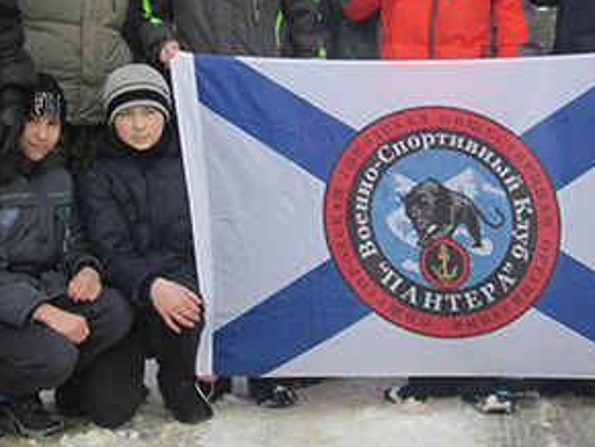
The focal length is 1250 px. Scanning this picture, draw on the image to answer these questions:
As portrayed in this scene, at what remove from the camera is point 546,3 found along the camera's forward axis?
4377mm

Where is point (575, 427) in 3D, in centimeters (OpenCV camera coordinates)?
(84, 61, 384)

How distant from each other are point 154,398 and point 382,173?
111 centimetres

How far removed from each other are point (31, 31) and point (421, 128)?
138cm

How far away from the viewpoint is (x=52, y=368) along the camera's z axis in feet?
12.4

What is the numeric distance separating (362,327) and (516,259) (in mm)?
557

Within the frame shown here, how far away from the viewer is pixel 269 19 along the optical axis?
4432mm

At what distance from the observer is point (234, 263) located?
4240 millimetres

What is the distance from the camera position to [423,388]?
4240mm

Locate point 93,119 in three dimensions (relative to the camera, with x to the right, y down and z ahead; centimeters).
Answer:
(-70, -36, 429)

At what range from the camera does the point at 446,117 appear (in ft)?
13.7

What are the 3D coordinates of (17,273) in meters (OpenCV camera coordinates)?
(-0.86, 0.15, 3.89)

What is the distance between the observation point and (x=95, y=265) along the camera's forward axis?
3976 mm

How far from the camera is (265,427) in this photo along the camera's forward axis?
13.0ft

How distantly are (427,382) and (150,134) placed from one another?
1.25 m

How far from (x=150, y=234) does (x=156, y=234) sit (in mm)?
20

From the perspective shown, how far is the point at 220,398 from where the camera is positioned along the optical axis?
4.34 m

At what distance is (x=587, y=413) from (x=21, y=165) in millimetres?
1950
